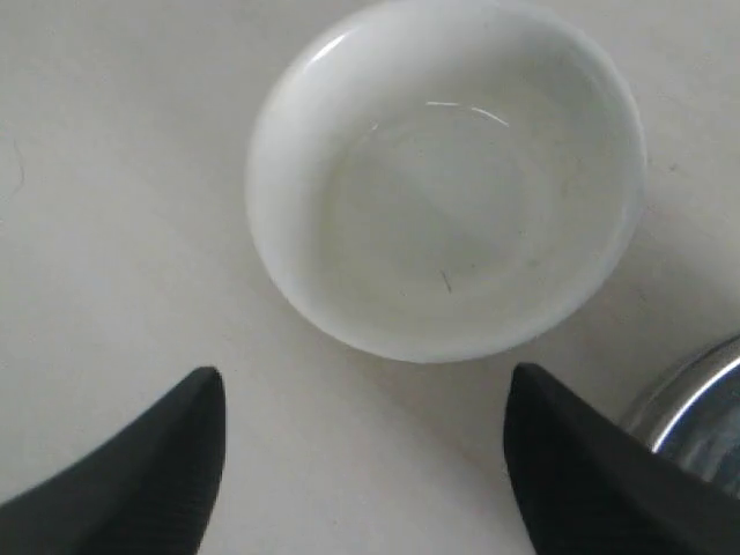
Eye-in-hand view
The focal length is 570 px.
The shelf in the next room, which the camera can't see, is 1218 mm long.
### Work out which of point 201,175 and point 415,375 is closer to the camera.
point 415,375

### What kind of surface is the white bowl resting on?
The white bowl is resting on a pale, light grey surface.

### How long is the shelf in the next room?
1218 mm

### what is distance of point 464,387 to the camera
I need it in metres. No need to be exact. Number only.
0.21

### please estimate depth for point 356,226
I need it in metres. No need to be exact. Number only.
0.24

### What's the front-to-back distance from point 652,386 to the white bowl at 446,174, relative to the camera (metres)? No need to be exact. Number only.
0.04

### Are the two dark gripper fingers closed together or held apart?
Held apart

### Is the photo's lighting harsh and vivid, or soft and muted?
Soft and muted

